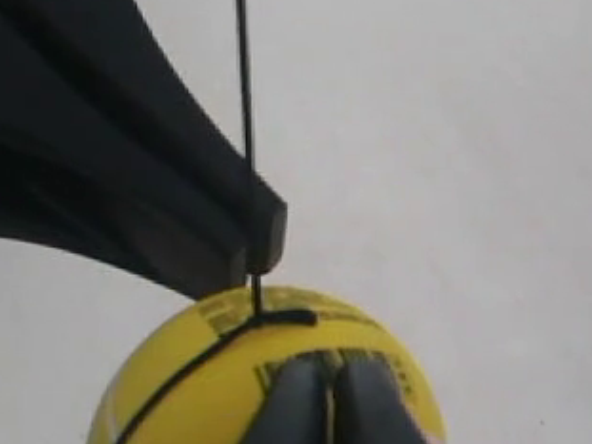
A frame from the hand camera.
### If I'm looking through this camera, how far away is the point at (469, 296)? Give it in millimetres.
The point at (469, 296) sits about 442 mm away.

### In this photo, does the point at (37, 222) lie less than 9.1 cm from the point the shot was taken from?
Nope.

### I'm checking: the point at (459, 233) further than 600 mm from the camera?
Nope.

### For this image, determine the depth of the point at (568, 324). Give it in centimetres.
About 42.4 cm from the camera.

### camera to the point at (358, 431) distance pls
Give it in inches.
Depth: 3.8 in.

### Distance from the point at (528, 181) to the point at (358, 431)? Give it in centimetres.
Looks like 43.8 cm.

